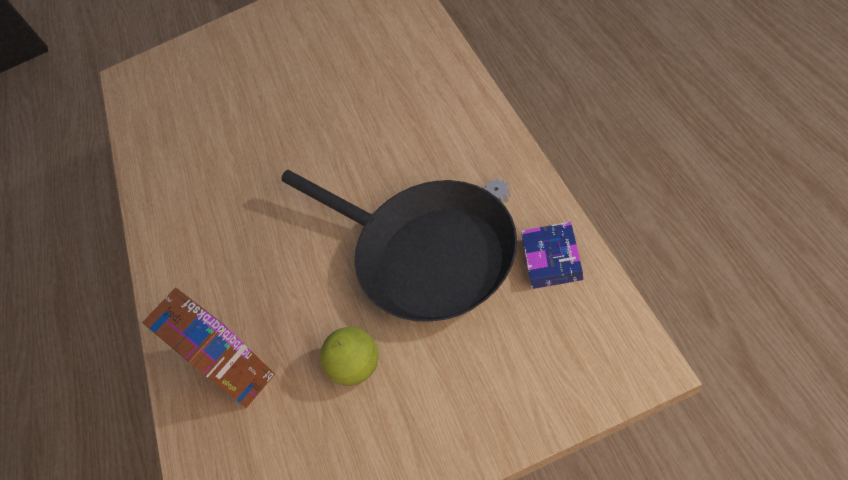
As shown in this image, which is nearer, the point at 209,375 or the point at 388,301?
the point at 209,375

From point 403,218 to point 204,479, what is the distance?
468 millimetres

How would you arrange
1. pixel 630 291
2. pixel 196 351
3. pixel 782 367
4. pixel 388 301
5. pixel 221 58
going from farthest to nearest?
pixel 782 367
pixel 221 58
pixel 388 301
pixel 630 291
pixel 196 351

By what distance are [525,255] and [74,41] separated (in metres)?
2.860

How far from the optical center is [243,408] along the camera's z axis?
1.008 meters

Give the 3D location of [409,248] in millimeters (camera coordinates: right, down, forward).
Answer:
(-22, 13, 1087)

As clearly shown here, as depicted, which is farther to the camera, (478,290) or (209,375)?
(478,290)

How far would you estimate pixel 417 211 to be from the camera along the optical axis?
1112 mm

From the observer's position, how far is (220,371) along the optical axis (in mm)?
927

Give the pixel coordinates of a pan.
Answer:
[428,247]

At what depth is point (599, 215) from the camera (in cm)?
204.6

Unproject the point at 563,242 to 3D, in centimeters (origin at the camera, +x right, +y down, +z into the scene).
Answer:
(19.6, 0.4, 100.3)

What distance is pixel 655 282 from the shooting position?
6.216 ft

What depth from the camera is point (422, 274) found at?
3.464 ft

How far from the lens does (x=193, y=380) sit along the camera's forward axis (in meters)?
1.051

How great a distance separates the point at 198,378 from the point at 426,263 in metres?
0.377

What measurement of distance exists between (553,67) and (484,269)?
5.052ft

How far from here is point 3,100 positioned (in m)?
3.020
